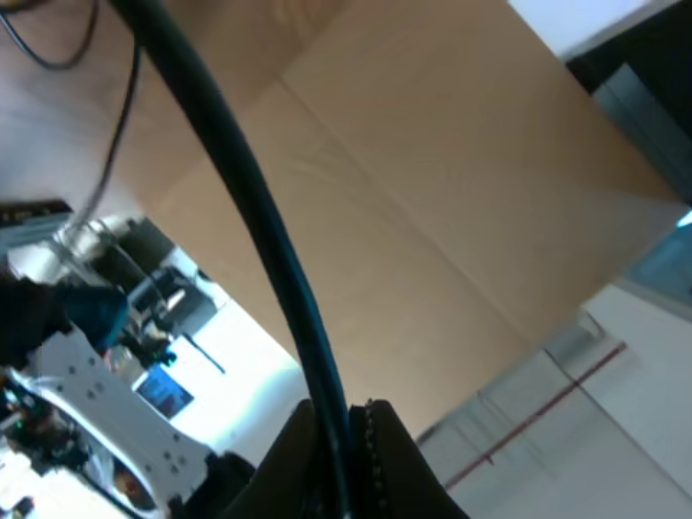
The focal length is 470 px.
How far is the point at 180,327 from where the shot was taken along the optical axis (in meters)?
3.133

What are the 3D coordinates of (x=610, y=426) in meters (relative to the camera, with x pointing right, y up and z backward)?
(1.470, -0.926, -2.584)

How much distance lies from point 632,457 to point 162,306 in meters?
2.863

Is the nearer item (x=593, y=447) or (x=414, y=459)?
(x=414, y=459)

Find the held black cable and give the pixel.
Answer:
(241, 188)

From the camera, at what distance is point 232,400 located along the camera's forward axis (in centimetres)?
328.7

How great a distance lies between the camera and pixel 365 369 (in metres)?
1.027

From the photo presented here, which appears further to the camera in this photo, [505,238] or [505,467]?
[505,467]

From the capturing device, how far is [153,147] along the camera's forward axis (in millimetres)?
742

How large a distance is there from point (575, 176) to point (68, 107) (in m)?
0.859

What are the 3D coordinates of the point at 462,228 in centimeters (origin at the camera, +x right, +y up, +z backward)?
(23.6, 6.3, -95.4)

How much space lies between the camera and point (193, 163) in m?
0.974

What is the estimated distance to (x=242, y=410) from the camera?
10.843ft

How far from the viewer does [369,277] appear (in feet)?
3.249

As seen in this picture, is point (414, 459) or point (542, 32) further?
point (542, 32)

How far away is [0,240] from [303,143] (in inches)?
22.46

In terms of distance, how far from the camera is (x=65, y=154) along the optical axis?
54.8cm

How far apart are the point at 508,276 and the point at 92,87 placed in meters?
0.794
